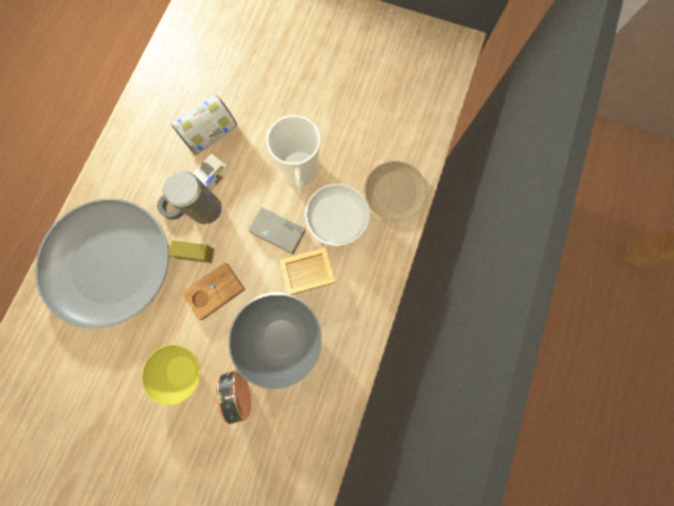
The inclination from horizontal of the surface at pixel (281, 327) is 1 deg.
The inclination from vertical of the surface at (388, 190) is 90 deg.
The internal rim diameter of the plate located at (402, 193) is 12.3 cm.
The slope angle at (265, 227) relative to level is 0 deg.
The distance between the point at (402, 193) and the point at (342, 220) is 13.7 cm.
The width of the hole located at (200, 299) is 3.2 cm.
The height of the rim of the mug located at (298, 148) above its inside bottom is 11.9 cm.
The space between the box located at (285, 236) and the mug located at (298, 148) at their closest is 5.6 cm.
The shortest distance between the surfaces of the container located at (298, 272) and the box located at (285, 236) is 0.8 cm.
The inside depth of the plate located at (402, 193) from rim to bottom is 0.9 cm.
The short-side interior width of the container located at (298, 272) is 5.1 cm.
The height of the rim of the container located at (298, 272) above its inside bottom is 2.1 cm.
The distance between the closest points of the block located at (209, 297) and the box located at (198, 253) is 1.9 cm.
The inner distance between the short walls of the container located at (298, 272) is 7.4 cm.
